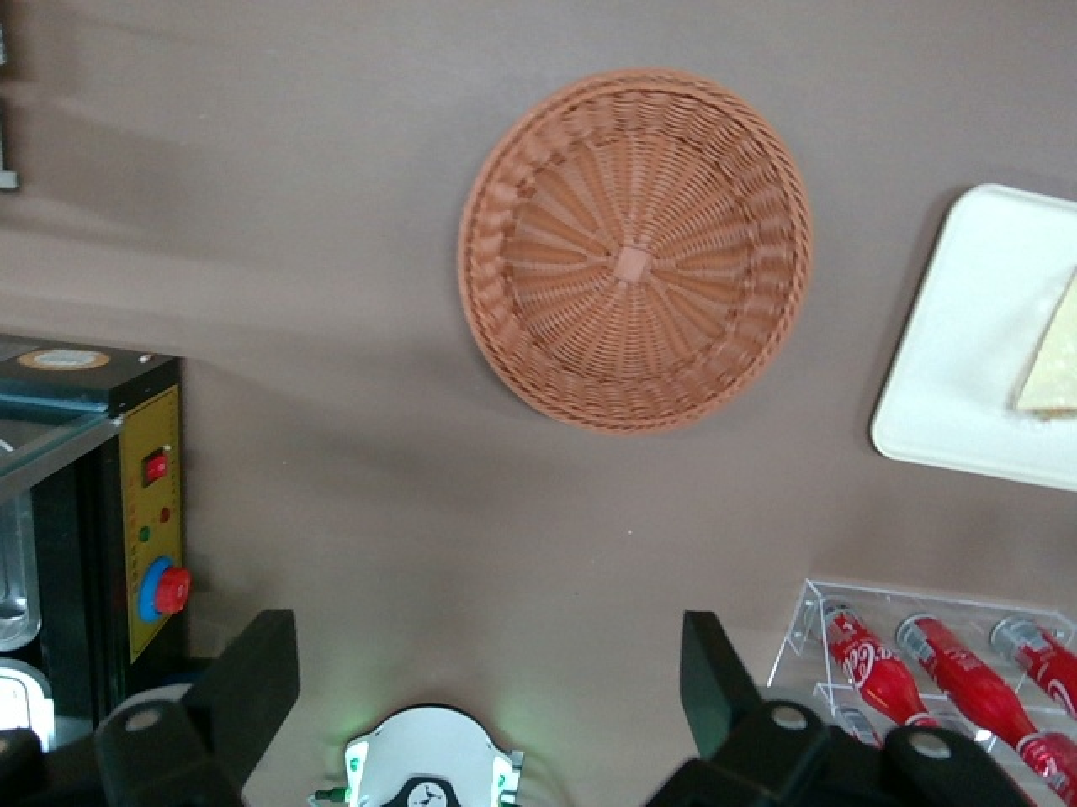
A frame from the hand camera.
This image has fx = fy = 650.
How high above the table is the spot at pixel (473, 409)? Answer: 0.0 in
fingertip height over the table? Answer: 17.9 in
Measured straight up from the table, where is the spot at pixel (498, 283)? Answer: 1.0 in
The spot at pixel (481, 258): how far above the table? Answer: 1.6 in
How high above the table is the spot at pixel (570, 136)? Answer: 1.1 in
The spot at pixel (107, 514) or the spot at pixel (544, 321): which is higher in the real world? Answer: The spot at pixel (107, 514)
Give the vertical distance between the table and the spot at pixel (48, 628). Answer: 5.0 in
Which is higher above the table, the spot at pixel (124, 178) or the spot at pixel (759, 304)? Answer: The spot at pixel (759, 304)
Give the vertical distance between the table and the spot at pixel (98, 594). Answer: 5.1 in
